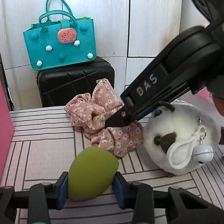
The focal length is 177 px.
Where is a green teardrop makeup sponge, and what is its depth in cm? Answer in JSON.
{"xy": [89, 175], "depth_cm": 14.1}
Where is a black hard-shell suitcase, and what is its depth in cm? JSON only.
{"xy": [74, 86], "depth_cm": 75.7}
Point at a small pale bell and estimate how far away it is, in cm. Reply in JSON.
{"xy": [204, 152], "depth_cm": 12.6}
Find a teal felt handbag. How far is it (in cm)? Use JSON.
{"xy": [60, 44], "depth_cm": 66.5}
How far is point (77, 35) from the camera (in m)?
0.658
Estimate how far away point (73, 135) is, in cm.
22.2
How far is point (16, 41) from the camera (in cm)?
76.2
